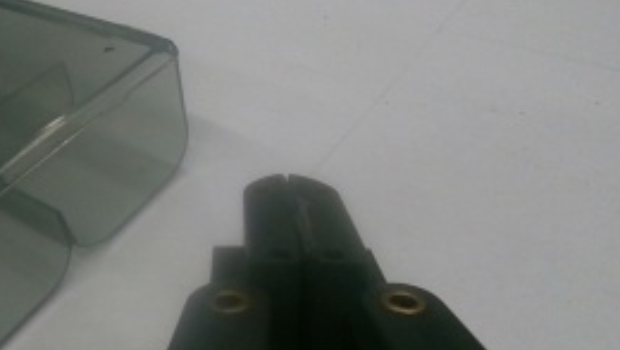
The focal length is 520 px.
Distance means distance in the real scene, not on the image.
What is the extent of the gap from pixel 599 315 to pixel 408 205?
6.1cm

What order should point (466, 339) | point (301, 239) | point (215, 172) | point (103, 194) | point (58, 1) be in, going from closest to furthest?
point (466, 339) < point (301, 239) < point (103, 194) < point (215, 172) < point (58, 1)

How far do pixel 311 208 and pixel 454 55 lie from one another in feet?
0.582

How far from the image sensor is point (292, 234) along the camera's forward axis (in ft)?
0.285

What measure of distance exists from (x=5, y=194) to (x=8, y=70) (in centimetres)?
11.4

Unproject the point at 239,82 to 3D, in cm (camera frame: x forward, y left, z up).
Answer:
(23.1, 3.2, 4.1)

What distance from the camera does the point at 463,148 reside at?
20.1 cm

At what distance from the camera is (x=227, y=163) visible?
191mm

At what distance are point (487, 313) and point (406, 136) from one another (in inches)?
3.10

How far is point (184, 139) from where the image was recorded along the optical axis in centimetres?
17.8

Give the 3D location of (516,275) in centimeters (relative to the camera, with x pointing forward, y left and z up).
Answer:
(15.8, -6.0, -3.0)

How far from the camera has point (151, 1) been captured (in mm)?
293

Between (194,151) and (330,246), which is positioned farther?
(194,151)

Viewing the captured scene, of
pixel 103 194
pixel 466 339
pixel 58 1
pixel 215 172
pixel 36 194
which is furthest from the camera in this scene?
pixel 58 1

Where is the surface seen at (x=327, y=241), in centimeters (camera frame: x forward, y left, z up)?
(8.4, -0.3, -1.1)

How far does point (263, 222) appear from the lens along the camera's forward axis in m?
0.090

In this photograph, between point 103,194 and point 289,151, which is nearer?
point 103,194

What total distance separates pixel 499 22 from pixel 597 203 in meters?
0.125

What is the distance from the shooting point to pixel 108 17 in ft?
0.914

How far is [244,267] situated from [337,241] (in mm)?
16

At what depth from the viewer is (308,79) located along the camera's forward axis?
233 millimetres

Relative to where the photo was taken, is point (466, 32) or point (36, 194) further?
point (466, 32)

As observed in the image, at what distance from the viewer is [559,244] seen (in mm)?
168
